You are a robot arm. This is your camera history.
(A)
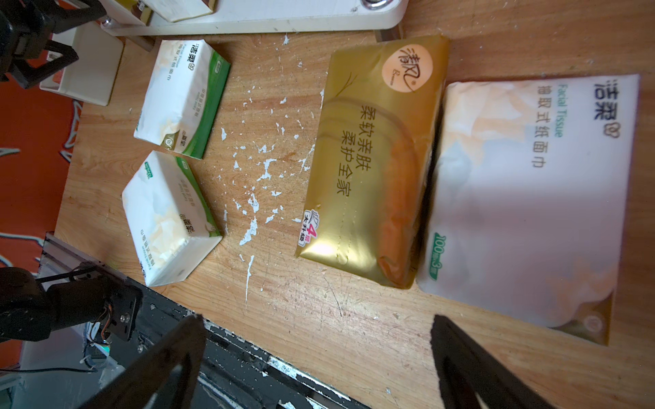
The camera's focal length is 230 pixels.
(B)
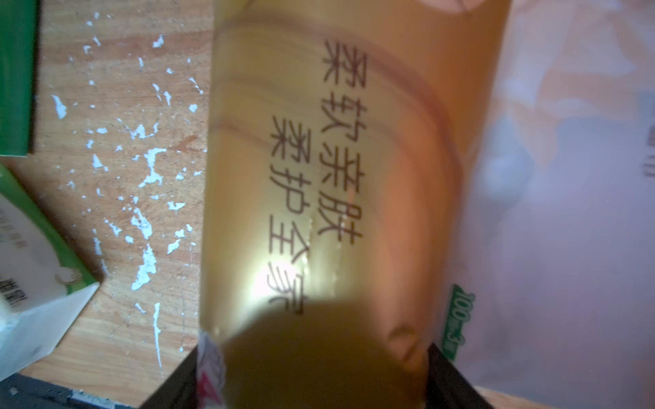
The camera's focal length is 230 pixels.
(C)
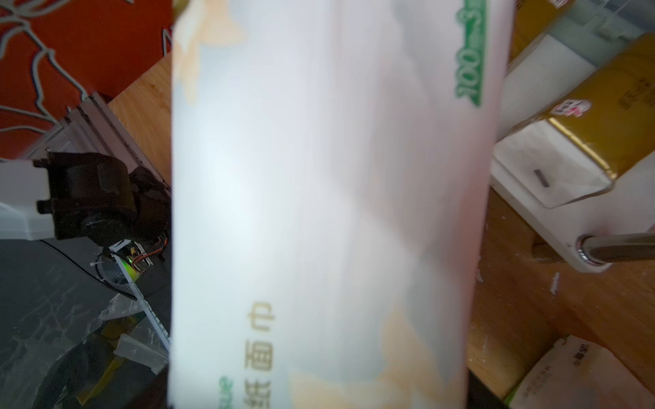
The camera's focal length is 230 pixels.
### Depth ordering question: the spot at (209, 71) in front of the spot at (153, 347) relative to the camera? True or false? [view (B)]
true

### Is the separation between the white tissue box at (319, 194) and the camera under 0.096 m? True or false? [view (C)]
true

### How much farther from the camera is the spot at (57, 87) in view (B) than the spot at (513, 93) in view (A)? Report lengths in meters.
0.045 m

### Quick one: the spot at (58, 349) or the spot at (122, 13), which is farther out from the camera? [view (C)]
the spot at (122, 13)

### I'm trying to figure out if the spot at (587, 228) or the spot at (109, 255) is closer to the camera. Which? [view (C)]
the spot at (587, 228)

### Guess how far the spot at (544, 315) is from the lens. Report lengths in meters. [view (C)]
0.286 m

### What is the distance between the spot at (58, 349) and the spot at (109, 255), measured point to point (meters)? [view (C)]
0.134 m

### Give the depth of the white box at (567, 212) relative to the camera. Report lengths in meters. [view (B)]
0.074 m

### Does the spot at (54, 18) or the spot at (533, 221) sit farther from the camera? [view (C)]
the spot at (54, 18)

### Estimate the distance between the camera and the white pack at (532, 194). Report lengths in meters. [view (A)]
0.128 m

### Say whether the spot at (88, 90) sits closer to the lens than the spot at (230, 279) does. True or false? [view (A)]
false

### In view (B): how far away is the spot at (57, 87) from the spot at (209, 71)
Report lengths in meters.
0.137 m

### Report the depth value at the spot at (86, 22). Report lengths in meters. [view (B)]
0.174 m

